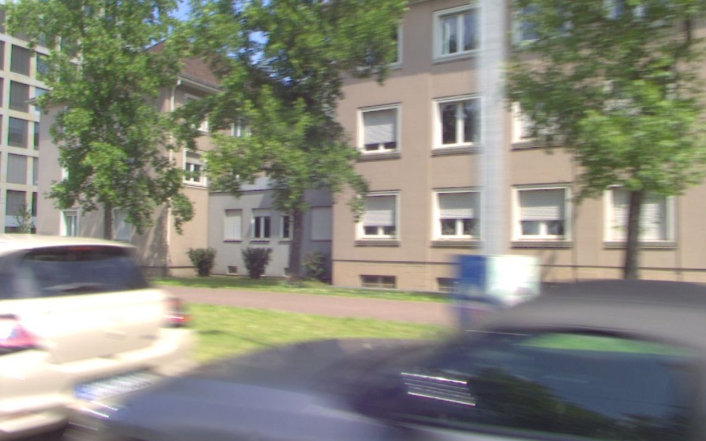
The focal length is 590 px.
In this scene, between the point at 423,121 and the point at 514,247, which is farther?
the point at 423,121

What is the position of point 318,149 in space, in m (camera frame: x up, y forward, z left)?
(2.41, 20.73, 1.24)

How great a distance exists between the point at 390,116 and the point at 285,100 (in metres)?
5.98

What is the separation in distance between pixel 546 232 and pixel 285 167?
10276 mm

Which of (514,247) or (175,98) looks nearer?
(514,247)

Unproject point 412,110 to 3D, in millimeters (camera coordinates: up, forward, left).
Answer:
(4434, 24875, -2491)

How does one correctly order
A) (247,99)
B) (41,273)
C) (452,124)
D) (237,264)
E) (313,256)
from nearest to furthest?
(41,273) < (247,99) < (313,256) < (452,124) < (237,264)

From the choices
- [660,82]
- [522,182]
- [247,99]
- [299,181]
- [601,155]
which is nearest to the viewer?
[601,155]

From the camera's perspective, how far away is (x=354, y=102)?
1037 inches

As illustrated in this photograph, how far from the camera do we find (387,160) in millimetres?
25360

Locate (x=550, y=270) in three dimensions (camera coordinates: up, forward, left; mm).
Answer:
(-1738, 21770, -7240)

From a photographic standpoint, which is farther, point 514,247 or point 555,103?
point 514,247

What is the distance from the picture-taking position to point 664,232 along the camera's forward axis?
20.2 m

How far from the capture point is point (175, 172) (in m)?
27.1

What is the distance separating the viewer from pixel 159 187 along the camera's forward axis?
27053 mm

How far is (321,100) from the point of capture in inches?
778

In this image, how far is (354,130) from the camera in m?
26.3

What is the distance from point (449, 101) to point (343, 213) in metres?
6.53

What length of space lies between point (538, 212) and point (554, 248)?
57.5 inches

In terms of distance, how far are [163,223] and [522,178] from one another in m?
18.0

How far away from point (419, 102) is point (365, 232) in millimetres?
5883

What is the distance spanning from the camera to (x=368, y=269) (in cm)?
2558

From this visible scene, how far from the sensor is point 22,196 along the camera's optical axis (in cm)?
6263
